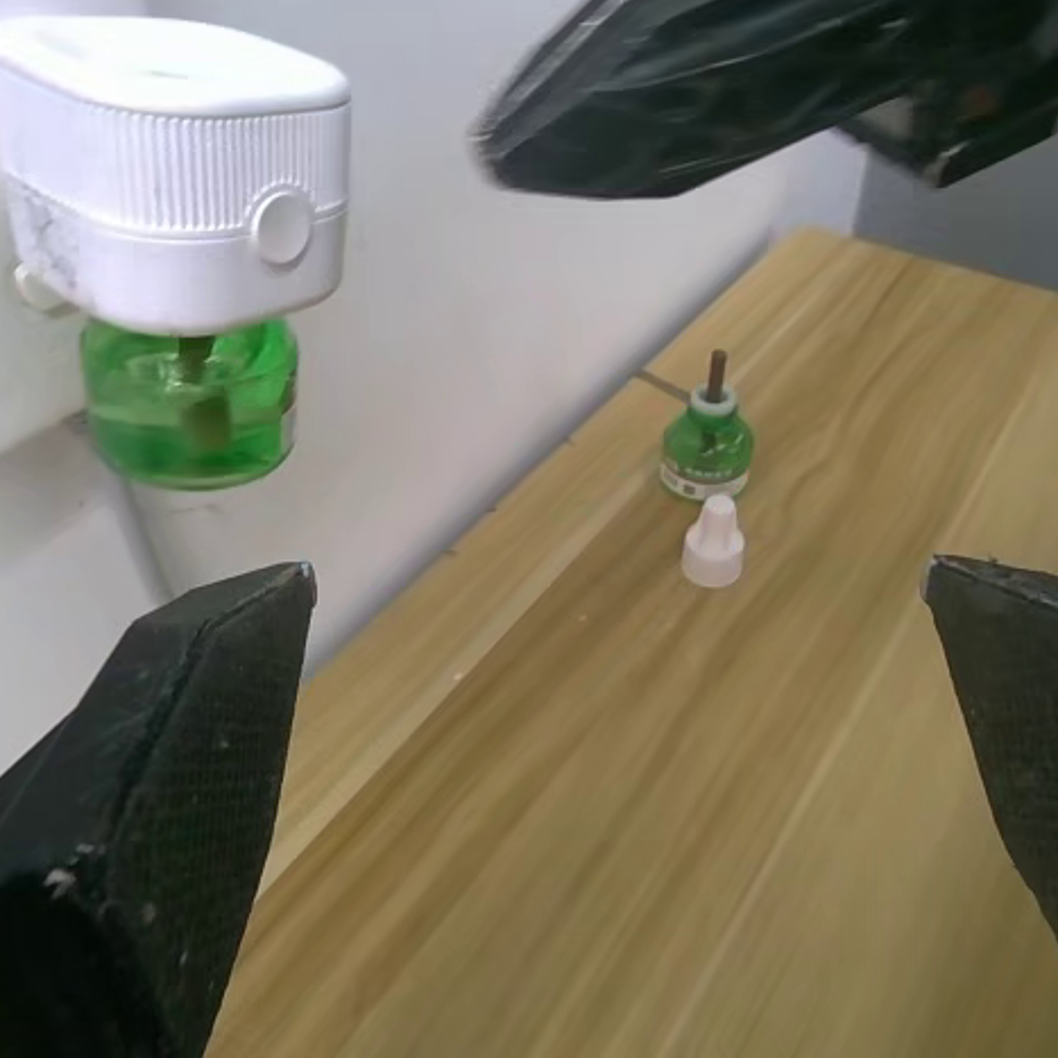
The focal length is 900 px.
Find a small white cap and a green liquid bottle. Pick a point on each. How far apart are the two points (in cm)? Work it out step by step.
Small white cap: pixel (712, 547), depth ≈ 38.3 cm
Green liquid bottle: pixel (189, 402), depth ≈ 17.7 cm
Offset across the image ≈ 14.6 cm
Depth offset = 38.3 − 17.7 = 20.6 cm
Total distance = √(offset across the image² + depth offset²) = √(14.6² + 20.6²) = 25.2 cm
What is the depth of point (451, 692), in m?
0.360
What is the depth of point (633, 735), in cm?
33.8
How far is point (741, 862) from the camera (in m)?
0.301
